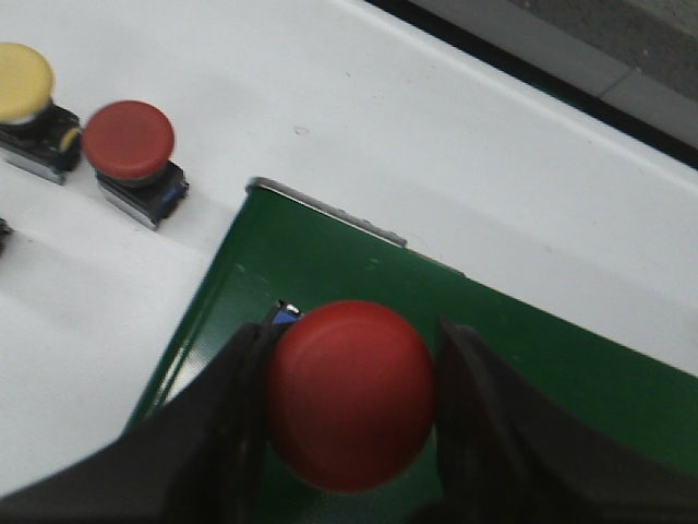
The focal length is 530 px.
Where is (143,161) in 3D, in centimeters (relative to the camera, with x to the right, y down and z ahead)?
(-8.9, -3.3, 23.3)

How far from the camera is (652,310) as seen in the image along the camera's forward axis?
13.95 inches

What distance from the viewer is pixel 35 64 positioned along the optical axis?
233 mm

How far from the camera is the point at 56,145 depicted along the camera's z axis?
0.860 ft

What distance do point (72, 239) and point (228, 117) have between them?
0.370 feet

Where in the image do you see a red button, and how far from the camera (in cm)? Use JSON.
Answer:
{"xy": [349, 399], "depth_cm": 11.0}

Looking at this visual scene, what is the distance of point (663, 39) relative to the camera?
0.315 m

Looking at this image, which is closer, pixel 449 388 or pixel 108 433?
pixel 449 388

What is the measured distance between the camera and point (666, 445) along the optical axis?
0.254 m

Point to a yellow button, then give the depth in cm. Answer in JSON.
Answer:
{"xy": [22, 82], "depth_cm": 23.0}

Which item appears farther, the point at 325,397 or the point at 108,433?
the point at 108,433

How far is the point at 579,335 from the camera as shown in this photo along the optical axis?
261 millimetres

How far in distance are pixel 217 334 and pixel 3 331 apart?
12.5 cm

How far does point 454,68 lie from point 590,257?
160 mm

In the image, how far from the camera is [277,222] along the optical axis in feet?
0.797

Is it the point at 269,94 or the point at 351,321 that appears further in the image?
the point at 269,94

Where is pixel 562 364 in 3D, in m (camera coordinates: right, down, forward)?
(0.100, 0.060, 0.254)

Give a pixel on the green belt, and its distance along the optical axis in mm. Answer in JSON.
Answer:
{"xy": [545, 372], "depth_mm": 251}

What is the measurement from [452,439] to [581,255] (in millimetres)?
284

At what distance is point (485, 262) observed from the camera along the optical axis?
338 mm
